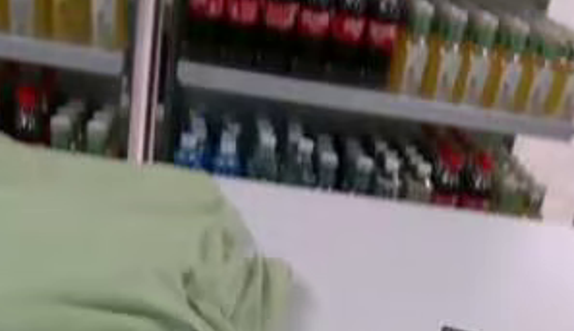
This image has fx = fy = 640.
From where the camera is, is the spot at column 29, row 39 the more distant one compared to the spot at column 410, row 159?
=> no
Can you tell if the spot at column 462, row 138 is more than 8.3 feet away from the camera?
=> no
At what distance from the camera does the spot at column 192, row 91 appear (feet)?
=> about 5.1 feet
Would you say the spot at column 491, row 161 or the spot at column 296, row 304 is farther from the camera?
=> the spot at column 491, row 161
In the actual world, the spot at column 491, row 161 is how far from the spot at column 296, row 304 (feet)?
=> about 3.9 feet
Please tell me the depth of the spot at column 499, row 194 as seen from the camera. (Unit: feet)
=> about 4.7 feet
